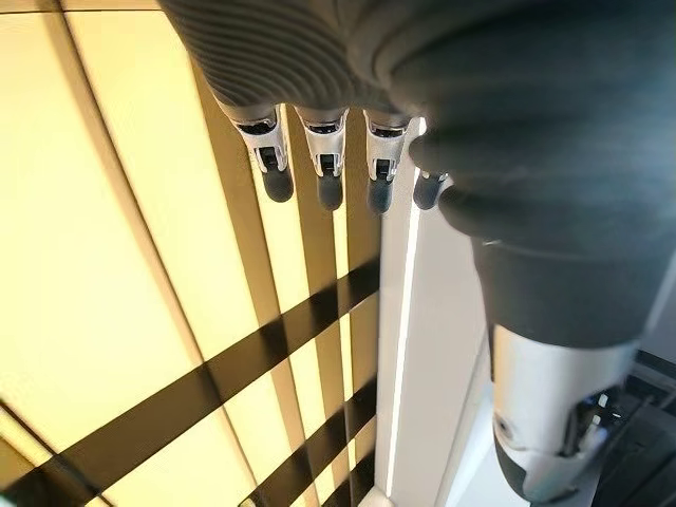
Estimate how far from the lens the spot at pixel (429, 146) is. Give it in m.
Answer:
0.071 meters from the camera.
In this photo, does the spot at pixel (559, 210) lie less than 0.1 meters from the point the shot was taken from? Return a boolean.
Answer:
true
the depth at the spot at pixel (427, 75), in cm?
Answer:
Around 6.0 centimeters.
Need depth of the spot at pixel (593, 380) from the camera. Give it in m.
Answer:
Approximately 0.083 meters.
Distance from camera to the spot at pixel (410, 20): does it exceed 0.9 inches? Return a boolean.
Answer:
true
